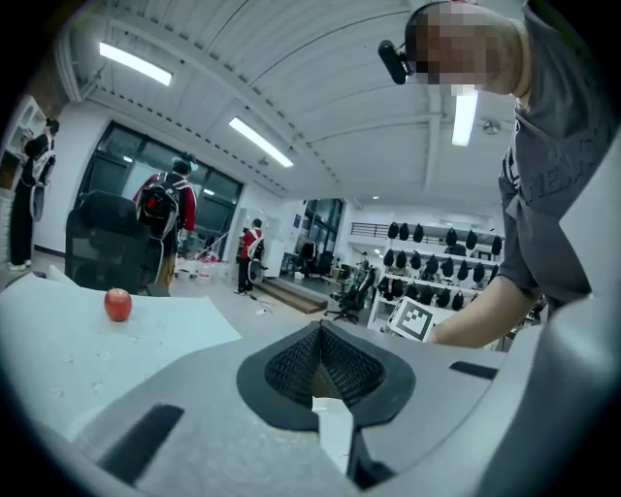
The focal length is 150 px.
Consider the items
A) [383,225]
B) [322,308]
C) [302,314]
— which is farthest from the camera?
[383,225]

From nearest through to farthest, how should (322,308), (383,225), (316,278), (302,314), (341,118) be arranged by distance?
1. (341,118)
2. (302,314)
3. (322,308)
4. (316,278)
5. (383,225)

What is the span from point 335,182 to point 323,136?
128.8 cm

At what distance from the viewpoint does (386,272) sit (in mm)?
2052

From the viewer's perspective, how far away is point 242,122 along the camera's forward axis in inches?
56.36

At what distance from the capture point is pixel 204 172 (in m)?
2.73

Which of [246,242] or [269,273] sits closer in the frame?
[246,242]

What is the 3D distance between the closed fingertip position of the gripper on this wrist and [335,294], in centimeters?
253.8

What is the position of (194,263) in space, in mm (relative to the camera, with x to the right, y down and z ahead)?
(-2423, 290, 2438)

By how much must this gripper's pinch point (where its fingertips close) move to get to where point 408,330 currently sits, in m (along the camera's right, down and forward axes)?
(0.141, 0.079, 0.088)

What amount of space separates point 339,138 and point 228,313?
302.0 cm

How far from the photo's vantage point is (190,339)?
258 mm

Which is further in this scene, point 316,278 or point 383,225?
point 383,225

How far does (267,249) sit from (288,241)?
1251 mm

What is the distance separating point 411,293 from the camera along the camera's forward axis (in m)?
1.76

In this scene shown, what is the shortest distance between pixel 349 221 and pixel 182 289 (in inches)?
240.76

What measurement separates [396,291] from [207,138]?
4423 millimetres

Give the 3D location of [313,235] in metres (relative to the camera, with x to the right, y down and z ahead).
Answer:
(-0.084, -0.532, 5.684)

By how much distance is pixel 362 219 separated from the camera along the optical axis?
6304 mm

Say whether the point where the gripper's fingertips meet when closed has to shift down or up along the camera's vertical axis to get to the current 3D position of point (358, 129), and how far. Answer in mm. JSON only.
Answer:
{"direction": "up", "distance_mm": 1733}

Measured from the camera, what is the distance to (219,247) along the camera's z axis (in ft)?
11.00

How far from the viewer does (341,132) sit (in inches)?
70.79

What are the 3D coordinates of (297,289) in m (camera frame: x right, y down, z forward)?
(-0.431, 0.944, 3.313)

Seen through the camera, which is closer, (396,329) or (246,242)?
(396,329)

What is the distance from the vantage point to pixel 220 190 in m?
3.14

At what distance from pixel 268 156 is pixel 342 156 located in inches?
60.81

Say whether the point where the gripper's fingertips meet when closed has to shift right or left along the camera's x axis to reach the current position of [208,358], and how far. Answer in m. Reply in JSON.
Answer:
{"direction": "left", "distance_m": 0.238}
